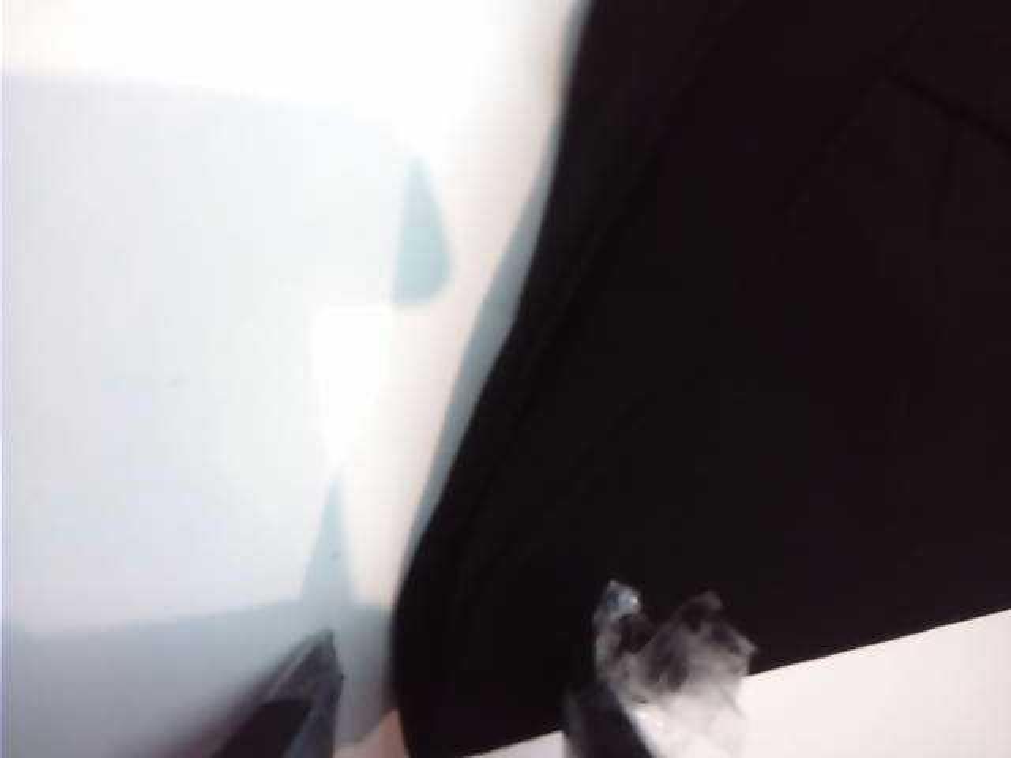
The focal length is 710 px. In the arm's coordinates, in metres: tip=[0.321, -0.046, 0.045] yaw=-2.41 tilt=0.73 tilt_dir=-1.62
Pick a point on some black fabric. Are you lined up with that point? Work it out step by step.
Black fabric: pixel (746, 401)
Going straight down, the gripper lands at: (393, 624)
Error right in the picture ~ 0.074 m
Error up in the picture ~ 0.034 m
Picture right, in the arm's axes = (cos(yaw), sin(yaw)) = (cos(-2.41), sin(-2.41)) = (-0.744, -0.668)
Picture up, in the arm's axes = (-sin(yaw), cos(yaw)) = (0.668, -0.744)
Move = error right * picture right + error up * picture up = 0.074 * (-0.744, -0.668) + 0.034 * (0.668, -0.744) = (-0.032, -0.075) m
Target = tip + move = (0.321, -0.046) + (-0.032, -0.075) = (0.289, -0.121) m
Length of the move = sqrt((-0.032)**2 + (-0.075)**2) = 0.082 m
Lined up (within 0.02 m)? 0.082 >= 0.02, so no
